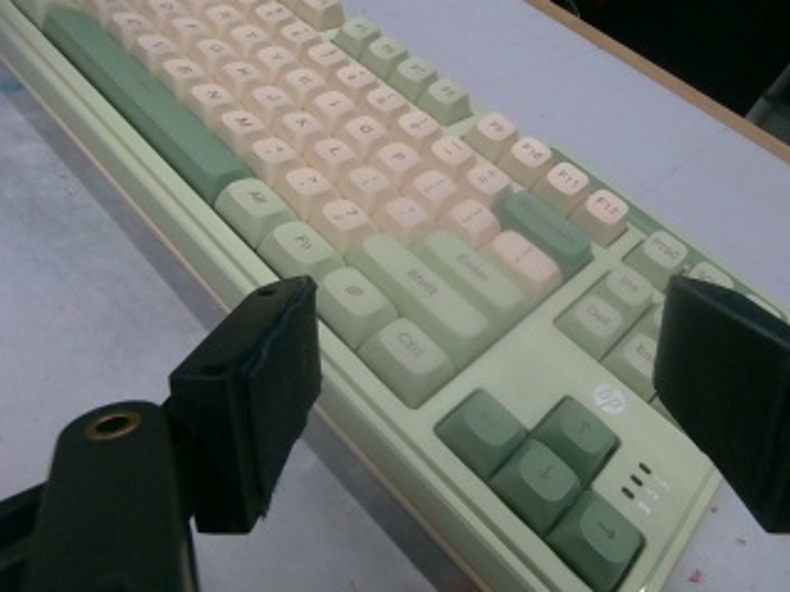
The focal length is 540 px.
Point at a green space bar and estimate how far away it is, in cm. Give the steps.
Pixel: (164, 122)
Endpoints: (125, 117), (158, 84)
Apparent size = √((158 − 125)² + (117 − 84)²) = 47 px
Actual size ≈ 1.7 cm
Depth = focal length × actual size / apparent size = 540 × 1.7 / 47 = 19.5 cm
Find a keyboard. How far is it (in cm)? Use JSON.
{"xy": [307, 154], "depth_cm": 19.3}
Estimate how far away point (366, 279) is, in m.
0.166
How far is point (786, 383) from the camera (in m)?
0.070
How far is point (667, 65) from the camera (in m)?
1.622
